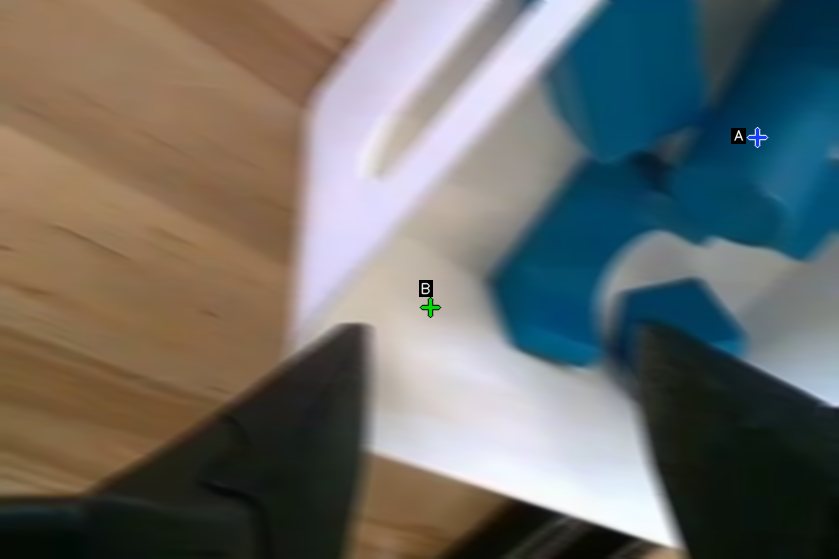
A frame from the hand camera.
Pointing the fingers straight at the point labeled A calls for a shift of 0.061 m right and 0.020 m up.
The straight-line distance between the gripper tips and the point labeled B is 0.080 m.
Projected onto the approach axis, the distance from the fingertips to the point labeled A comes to 0.061 m.
